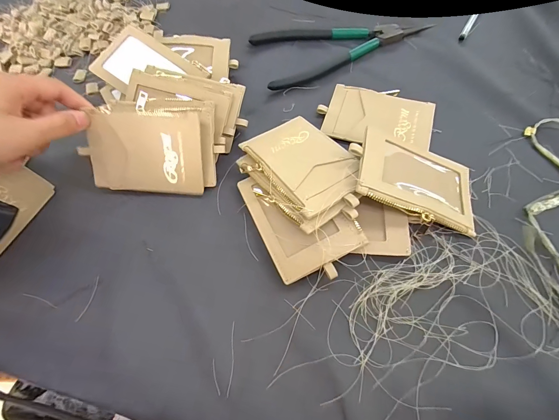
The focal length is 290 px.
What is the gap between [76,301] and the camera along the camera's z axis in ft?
0.780

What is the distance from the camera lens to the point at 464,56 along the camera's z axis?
359 mm

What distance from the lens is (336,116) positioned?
1.034 feet

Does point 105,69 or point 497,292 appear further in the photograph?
point 105,69

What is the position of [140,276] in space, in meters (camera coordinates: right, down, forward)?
(-0.117, 0.056, 0.243)

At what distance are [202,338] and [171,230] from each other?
10.3 centimetres

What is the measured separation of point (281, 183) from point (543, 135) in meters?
0.271

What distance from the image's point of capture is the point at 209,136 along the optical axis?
0.887 feet

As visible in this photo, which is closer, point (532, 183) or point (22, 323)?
point (22, 323)

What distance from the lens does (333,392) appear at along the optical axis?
0.192 metres

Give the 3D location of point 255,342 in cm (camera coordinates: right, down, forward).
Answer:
(-1.8, 9.7, 21.3)

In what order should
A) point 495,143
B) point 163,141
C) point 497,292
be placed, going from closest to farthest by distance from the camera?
point 497,292 < point 163,141 < point 495,143

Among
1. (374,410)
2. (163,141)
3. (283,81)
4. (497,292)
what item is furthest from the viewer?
(283,81)

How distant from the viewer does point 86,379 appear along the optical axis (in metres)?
0.204

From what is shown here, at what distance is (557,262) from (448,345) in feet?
0.372

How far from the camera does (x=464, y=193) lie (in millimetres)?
262

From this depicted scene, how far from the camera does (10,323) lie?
0.232 m

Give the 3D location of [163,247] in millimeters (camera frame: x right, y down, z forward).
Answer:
(-104, 33, 258)

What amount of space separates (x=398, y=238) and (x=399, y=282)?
1.39 inches

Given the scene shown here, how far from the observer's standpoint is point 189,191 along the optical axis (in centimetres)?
28.0

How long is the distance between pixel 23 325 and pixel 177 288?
12.4 cm

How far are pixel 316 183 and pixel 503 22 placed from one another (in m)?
0.375

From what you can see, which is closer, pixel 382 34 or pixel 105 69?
pixel 105 69
